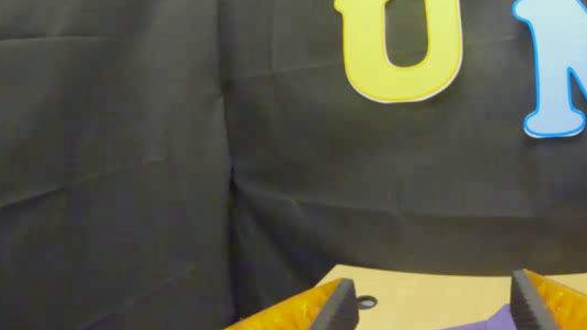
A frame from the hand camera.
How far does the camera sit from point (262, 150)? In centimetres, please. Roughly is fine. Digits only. 114
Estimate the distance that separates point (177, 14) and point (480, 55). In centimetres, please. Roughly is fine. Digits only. 102
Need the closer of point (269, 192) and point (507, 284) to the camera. point (507, 284)
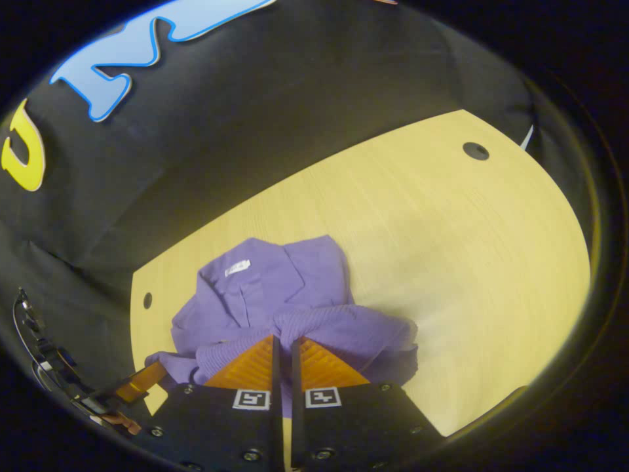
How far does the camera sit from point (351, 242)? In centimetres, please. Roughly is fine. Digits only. 31
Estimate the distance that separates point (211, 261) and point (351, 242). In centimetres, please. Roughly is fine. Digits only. 25
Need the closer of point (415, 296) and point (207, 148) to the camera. point (415, 296)
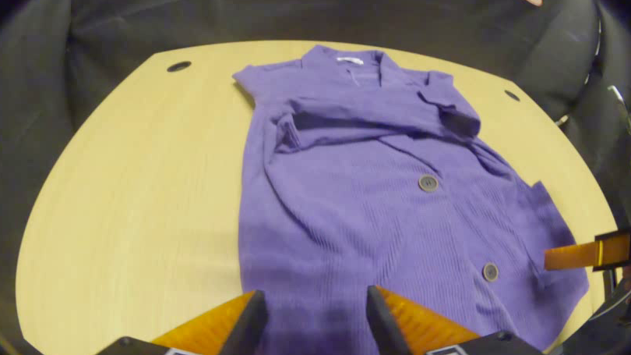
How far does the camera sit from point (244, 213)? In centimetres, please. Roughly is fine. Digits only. 21
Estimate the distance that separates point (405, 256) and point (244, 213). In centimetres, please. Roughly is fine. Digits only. 15
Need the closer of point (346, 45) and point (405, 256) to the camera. point (405, 256)
